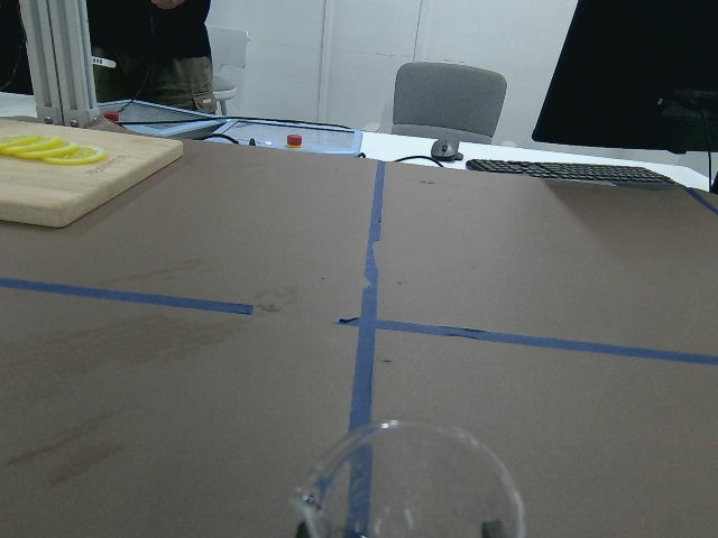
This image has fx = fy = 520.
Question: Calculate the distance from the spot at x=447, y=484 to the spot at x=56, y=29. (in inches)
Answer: In the real scene, the spot at x=447, y=484 and the spot at x=56, y=29 are separated by 25.9 inches, point to point.

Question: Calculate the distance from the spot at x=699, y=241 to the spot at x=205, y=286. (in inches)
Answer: In the real scene, the spot at x=699, y=241 and the spot at x=205, y=286 are separated by 18.9 inches, point to point.

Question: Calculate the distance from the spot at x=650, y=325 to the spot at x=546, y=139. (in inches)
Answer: In the real scene, the spot at x=650, y=325 and the spot at x=546, y=139 are separated by 17.1 inches, point to point.

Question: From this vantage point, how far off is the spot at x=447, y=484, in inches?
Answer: Looking through the camera, the spot at x=447, y=484 is about 8.5 inches away.

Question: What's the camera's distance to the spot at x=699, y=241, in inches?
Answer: From where the picture was taken, the spot at x=699, y=241 is about 20.5 inches away.

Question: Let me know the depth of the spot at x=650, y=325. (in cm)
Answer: Looking through the camera, the spot at x=650, y=325 is about 35.4 centimeters away.

